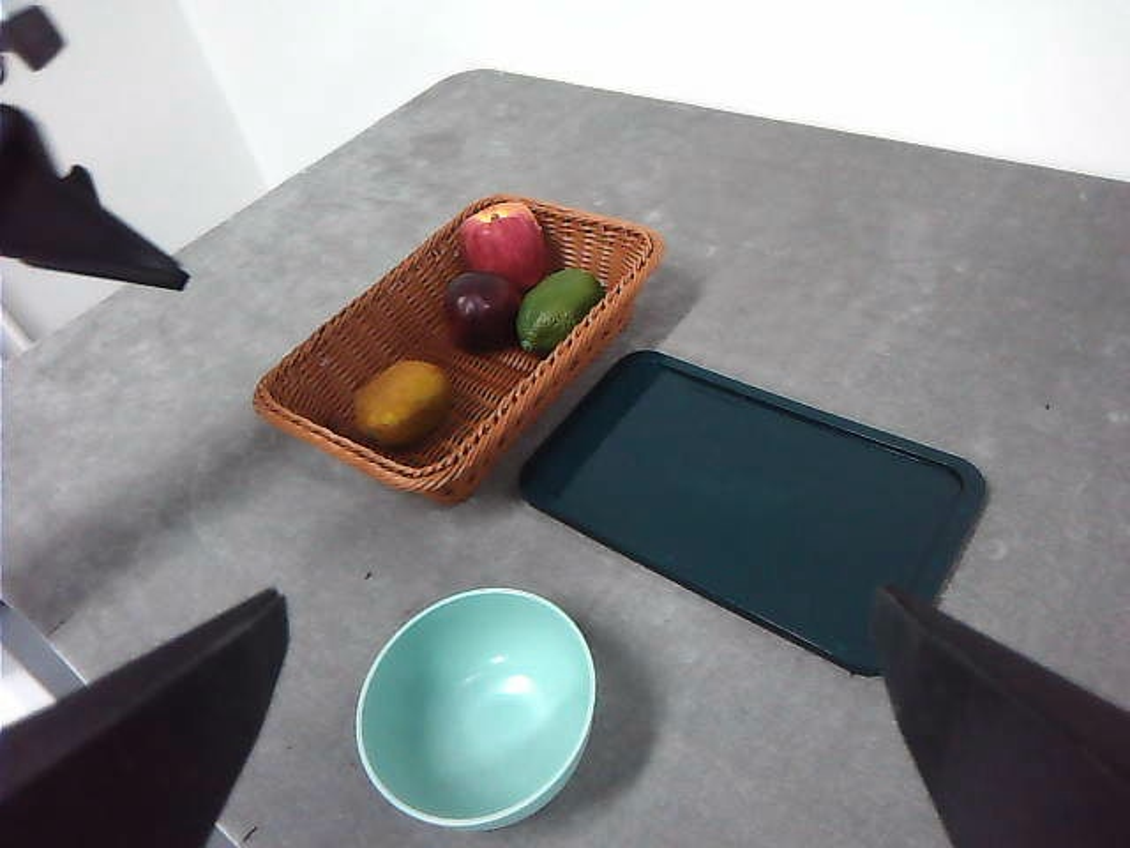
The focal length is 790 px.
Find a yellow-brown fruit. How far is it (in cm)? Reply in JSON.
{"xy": [403, 400], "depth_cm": 55.4}
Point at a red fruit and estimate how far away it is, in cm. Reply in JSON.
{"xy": [504, 239], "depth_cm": 63.6}
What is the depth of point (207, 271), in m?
0.804
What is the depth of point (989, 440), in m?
0.516
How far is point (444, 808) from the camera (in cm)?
39.4
